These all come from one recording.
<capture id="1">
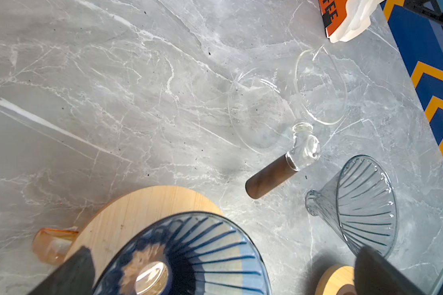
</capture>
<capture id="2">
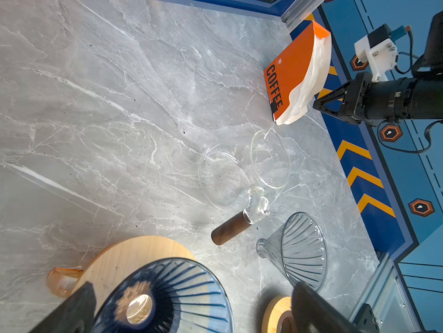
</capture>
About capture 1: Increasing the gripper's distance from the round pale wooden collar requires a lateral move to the right.
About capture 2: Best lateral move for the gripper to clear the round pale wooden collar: right.
